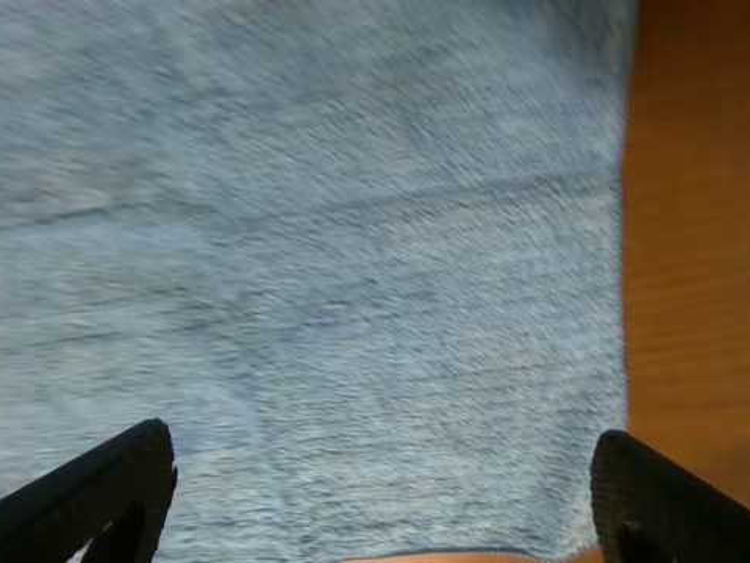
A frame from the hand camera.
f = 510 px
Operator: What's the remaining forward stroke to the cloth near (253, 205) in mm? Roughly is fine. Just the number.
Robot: 106
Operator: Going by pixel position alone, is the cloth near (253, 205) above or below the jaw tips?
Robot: above
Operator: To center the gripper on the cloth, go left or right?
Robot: left
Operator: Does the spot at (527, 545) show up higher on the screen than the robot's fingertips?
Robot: no
